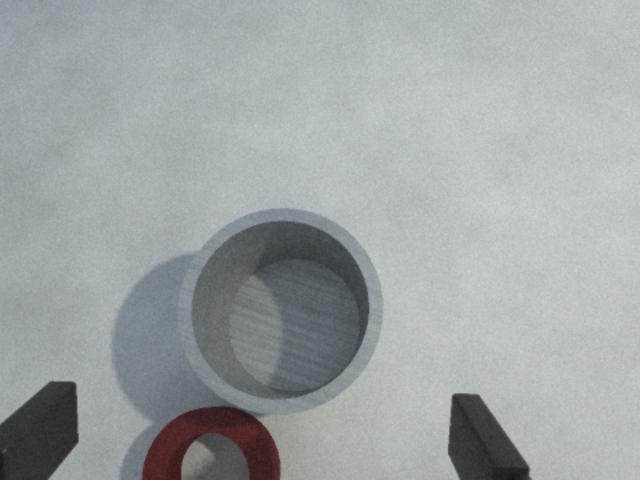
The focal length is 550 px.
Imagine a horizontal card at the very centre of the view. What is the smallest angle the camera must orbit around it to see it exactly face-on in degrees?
16 deg.
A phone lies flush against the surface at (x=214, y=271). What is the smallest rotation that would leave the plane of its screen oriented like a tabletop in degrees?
87 deg.
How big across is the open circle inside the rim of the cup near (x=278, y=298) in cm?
6.2 cm.
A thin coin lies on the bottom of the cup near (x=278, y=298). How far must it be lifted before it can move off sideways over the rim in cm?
4.7 cm.
